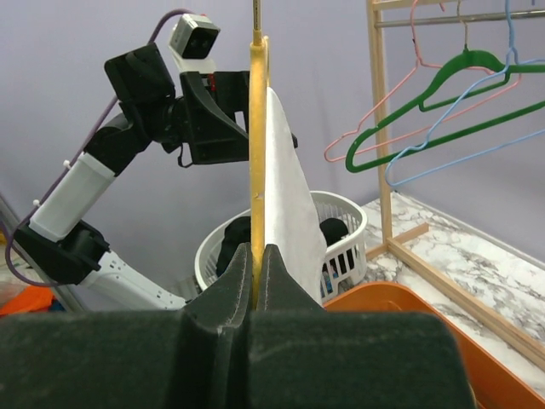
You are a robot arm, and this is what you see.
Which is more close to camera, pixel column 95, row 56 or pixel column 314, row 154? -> Pixel column 95, row 56.
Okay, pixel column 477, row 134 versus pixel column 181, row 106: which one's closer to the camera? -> Pixel column 181, row 106.
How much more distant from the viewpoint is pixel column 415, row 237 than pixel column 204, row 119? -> Roughly 22.4 inches.
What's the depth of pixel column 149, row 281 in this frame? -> Roughly 25.3 inches.
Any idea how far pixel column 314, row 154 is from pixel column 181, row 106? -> Roughly 25.3 inches.
